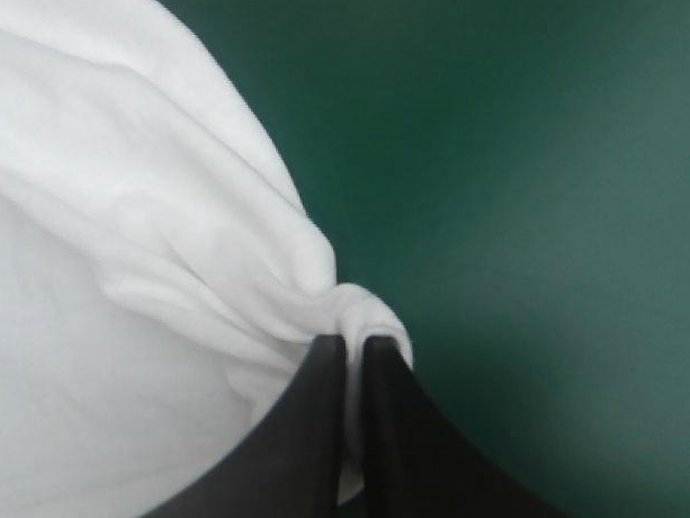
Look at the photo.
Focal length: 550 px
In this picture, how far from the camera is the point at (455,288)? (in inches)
5.1 in.

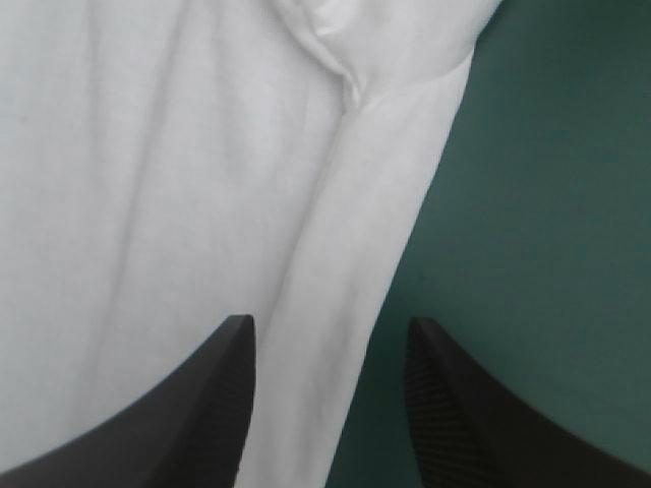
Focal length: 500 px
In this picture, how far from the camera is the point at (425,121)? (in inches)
7.5 in.

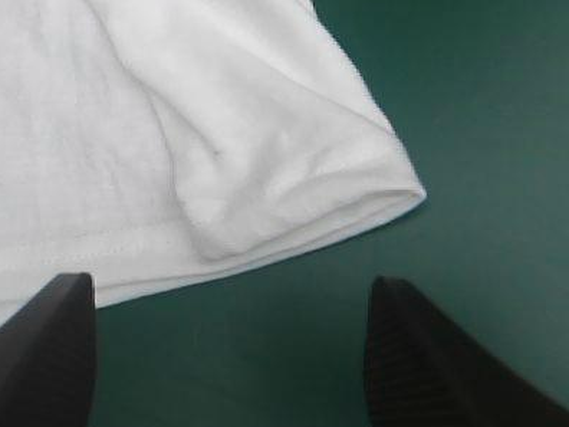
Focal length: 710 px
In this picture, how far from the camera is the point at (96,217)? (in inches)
8.6 in.

